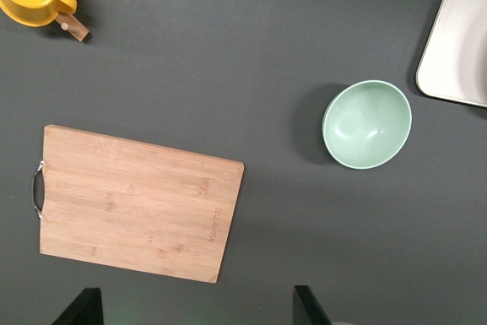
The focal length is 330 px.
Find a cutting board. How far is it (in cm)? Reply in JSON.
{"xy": [129, 205], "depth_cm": 56.6}
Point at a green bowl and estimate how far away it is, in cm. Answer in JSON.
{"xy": [367, 119], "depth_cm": 53.3}
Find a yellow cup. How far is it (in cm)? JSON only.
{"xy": [32, 1], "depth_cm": 38.7}
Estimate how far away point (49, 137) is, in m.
0.53
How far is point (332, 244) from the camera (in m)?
0.61
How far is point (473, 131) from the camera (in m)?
0.55
